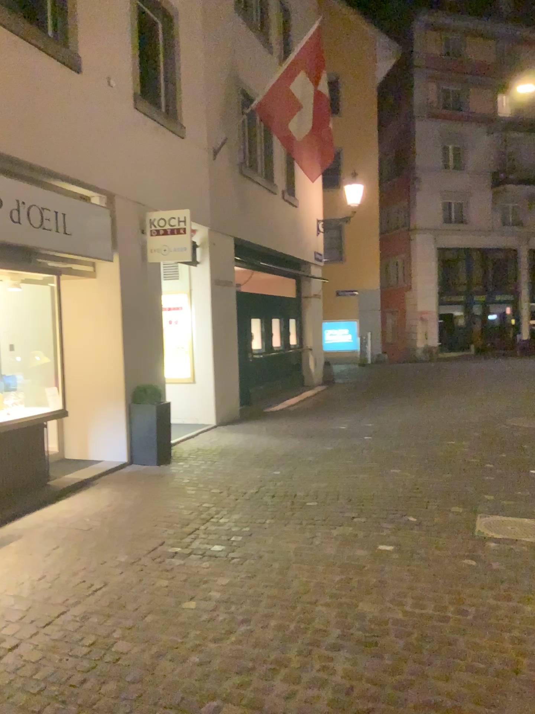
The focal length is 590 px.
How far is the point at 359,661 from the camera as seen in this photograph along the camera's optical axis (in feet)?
8.88

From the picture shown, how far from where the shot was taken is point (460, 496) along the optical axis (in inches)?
196

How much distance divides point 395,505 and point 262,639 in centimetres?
221

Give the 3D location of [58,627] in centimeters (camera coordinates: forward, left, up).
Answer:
(321, 113, -151)

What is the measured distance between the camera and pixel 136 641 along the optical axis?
302 cm

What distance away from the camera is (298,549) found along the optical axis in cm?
407

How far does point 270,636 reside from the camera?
297cm

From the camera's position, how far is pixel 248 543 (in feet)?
13.9

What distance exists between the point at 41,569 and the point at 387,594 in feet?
7.48

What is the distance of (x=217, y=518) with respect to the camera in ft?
15.8

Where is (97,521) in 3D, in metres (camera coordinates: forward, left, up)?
(4.84, 1.38, -1.41)

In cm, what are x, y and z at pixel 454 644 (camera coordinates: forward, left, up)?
(279, -89, -139)

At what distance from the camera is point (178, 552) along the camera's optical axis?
4160 millimetres

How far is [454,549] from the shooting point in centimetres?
390
